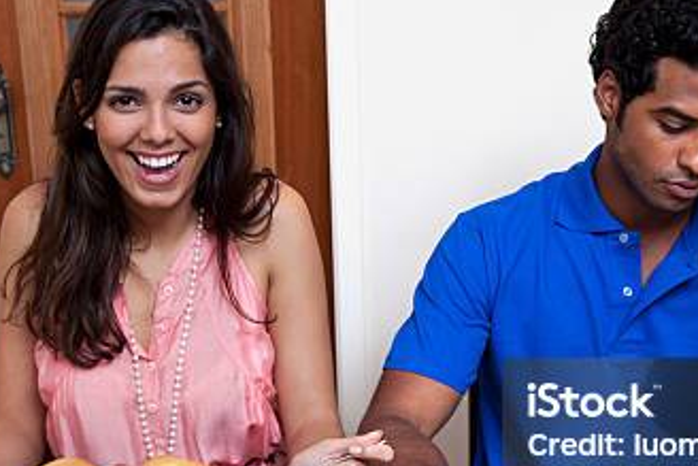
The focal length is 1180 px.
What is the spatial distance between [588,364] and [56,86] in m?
1.43

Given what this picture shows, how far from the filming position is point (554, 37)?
2.10 m

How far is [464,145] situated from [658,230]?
617 millimetres

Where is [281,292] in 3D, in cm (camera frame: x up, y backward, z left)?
(-9, -168, 10)

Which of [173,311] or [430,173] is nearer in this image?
[173,311]

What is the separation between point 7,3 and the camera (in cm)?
232

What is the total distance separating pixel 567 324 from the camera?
1634 millimetres

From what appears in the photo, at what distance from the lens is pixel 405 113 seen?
7.06ft

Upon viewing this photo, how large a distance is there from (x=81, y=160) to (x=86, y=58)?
0.51 ft

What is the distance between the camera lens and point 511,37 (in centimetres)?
211

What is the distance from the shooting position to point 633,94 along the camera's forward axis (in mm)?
1506

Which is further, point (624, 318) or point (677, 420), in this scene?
point (624, 318)

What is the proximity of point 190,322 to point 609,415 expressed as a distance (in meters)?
0.64

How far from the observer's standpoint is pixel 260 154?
7.77 feet

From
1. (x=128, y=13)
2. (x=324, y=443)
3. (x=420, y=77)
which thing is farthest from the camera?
(x=420, y=77)

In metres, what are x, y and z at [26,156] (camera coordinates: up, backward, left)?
(0.15, -2.39, 0.65)

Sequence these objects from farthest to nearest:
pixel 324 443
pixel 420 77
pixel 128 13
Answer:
pixel 420 77
pixel 128 13
pixel 324 443

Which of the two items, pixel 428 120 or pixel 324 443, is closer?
pixel 324 443

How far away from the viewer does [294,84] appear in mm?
2315

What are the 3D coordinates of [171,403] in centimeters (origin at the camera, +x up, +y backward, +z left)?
(-24, -164, 25)

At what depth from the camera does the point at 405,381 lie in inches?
62.9

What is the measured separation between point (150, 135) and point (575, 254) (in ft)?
1.96

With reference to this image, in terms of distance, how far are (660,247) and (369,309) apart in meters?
0.77
